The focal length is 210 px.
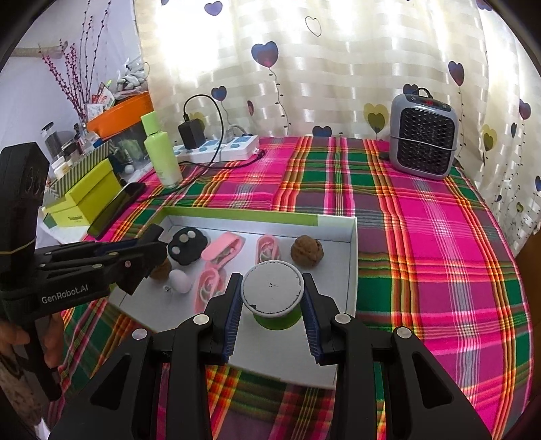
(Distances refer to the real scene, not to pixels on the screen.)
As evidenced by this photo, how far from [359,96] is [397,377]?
0.508 metres

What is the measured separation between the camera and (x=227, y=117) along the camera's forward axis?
526mm

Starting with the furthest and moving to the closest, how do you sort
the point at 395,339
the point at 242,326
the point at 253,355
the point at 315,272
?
the point at 315,272
the point at 242,326
the point at 253,355
the point at 395,339

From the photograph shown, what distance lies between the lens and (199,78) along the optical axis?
437mm

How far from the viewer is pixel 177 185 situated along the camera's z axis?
374 mm

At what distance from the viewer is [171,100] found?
1.588 ft

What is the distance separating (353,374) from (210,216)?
22.3 centimetres

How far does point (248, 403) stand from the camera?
0.114 meters

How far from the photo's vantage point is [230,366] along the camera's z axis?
137 millimetres

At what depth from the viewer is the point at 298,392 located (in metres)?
0.116

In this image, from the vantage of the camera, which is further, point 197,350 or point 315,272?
point 315,272

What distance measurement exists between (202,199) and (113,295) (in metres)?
0.196

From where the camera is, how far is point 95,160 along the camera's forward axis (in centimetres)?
36.9

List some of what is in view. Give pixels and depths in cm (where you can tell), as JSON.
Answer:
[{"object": "grey heater", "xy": [422, 146], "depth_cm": 23.5}, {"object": "green-rimmed white tray", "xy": [351, 243]}, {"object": "black disc", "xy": [187, 244], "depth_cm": 22.2}]

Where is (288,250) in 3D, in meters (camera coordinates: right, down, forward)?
(0.020, 0.024, 0.212)

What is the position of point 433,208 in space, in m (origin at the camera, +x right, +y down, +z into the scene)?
(0.226, -0.026, 0.219)

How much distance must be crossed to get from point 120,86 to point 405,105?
65.6 centimetres

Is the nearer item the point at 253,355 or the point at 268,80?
the point at 253,355
